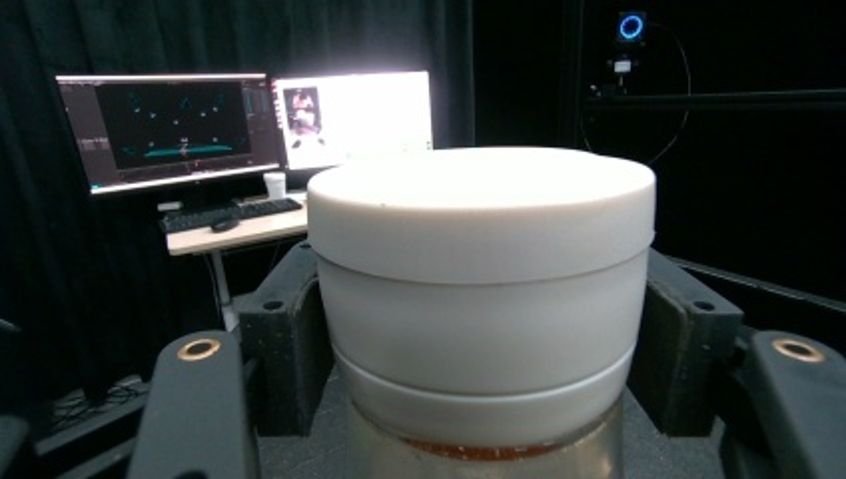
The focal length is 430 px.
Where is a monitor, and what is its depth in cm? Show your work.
Location: (168, 130)
Opposite edges: (163, 74), (176, 185)
Apparent size = sqrt((176 - 163)^2 + (185 - 74)^2) = 112 px
True size: about 36.1 cm
Depth = focal length * true size / apparent size = 430 * 36.1 / 112 = 138.6 cm
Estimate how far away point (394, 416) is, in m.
0.067
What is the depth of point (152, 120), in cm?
140.2
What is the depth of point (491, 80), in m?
1.582
